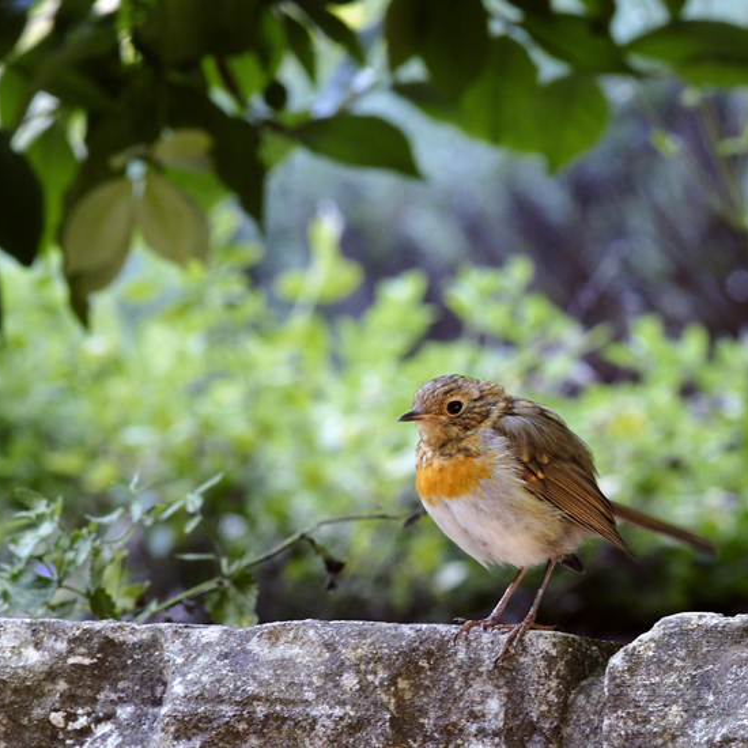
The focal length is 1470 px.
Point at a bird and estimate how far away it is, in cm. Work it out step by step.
Pixel: (514, 488)
Edges: (416, 393), (631, 556)
Apparent span = sqrt((631 - 416)^2 + (556 - 393)^2) = 270 px
Actual span ≈ 9.8 cm
Distance from the camera = focal length * actual span / apparent span = 1470 * 9.8 / 270 = 53.4 cm
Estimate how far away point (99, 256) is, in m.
0.590
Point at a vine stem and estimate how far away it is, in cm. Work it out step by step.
Pixel: (259, 561)
Edges: (136, 615), (408, 514)
Apparent span = sqrt((408 - 136)^2 + (615 - 514)^2) = 290 px
Actual span ≈ 10.2 cm
Distance from the camera = focal length * actual span / apparent span = 1470 * 10.2 / 290 = 51.7 cm
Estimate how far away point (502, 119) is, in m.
0.653
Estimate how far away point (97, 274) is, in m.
0.606
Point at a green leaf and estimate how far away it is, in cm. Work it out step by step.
Pixel: (524, 108)
Edges: (399, 86), (605, 121)
Apparent span = sqrt((605 - 399)^2 + (121 - 86)^2) = 209 px
Actual span ≈ 9.3 cm
Distance from the camera = focal length * actual span / apparent span = 1470 * 9.3 / 209 = 65.4 cm
